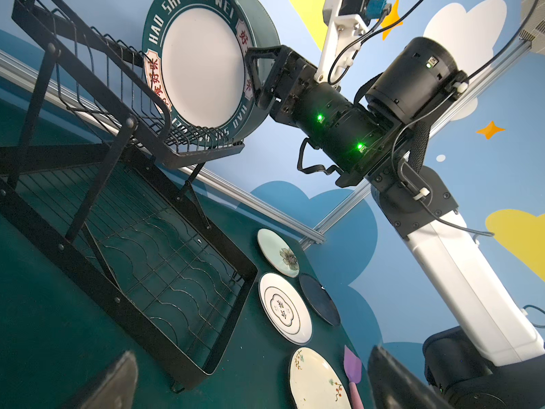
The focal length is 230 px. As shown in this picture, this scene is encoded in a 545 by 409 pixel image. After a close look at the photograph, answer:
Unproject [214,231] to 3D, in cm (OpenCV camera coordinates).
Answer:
(-13.9, 6.1, 52.4)

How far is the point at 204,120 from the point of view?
39.6 cm

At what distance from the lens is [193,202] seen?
51.3 centimetres

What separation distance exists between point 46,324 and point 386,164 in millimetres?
416

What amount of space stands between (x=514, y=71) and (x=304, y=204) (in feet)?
2.558

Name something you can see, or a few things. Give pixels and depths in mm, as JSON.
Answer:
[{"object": "white emblem plate", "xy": [283, 307], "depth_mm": 613}, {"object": "lettered-rim plate", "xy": [203, 67], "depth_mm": 376}, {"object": "cream floral plate", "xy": [316, 378], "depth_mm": 513}]

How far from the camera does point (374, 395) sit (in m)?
0.083

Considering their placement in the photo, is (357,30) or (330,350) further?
(330,350)

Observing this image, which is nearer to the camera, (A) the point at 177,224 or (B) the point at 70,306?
(B) the point at 70,306

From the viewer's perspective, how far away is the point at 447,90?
229 millimetres

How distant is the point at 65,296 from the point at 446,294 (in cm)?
45.8

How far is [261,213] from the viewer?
33.42 inches

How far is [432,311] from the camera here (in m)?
0.740

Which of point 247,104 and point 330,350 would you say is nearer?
point 247,104

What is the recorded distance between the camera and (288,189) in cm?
88.7

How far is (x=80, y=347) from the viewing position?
0.810ft

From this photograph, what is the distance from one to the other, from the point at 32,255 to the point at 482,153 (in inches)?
45.60

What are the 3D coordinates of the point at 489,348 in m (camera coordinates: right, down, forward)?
(0.229, 0.142, 0.251)
